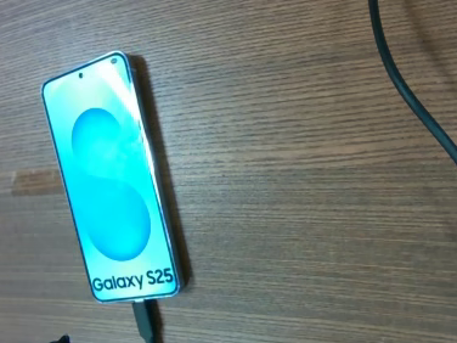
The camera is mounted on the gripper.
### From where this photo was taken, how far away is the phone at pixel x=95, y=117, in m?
Around 0.236 meters.

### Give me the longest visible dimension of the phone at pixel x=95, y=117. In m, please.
Roughly 0.145 meters.

